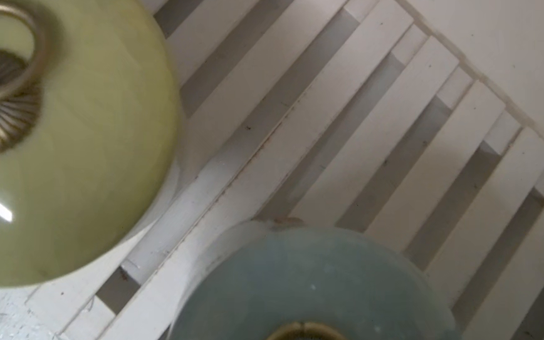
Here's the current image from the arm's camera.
depth separation point (4, 221) to point (487, 124) ... 0.132m
depth separation point (163, 109) to point (235, 147) ... 0.102m
depth separation point (203, 330) to point (235, 104) ... 0.100m
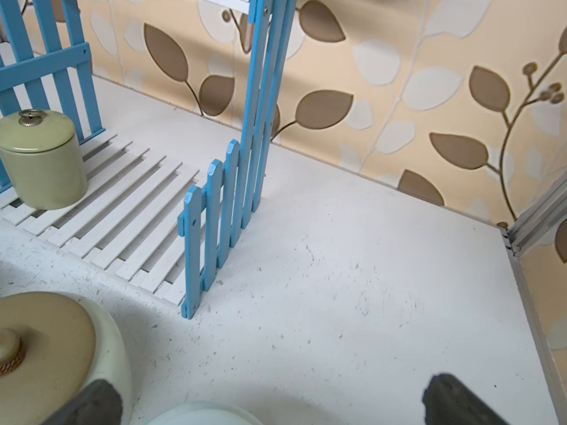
depth separation point (56, 263) to point (433, 135) ... 0.219m
